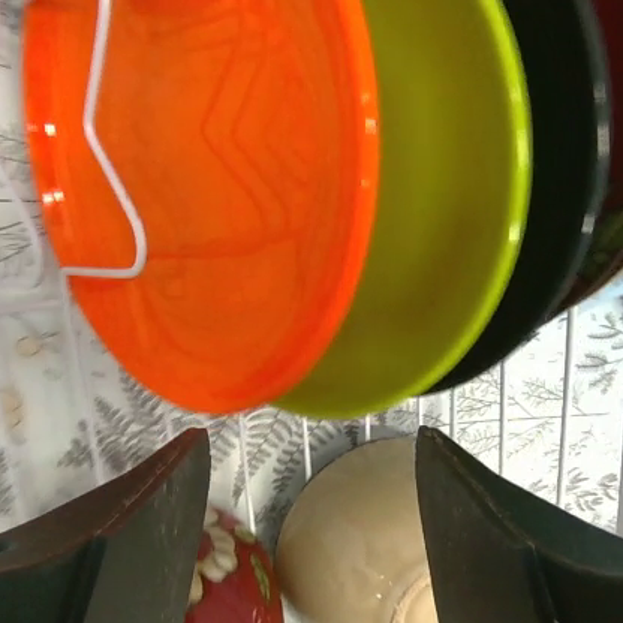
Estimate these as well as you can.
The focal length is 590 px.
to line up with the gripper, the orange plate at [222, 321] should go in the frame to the right.
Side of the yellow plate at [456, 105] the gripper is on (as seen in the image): left
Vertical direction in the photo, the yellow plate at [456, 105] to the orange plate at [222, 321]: down.
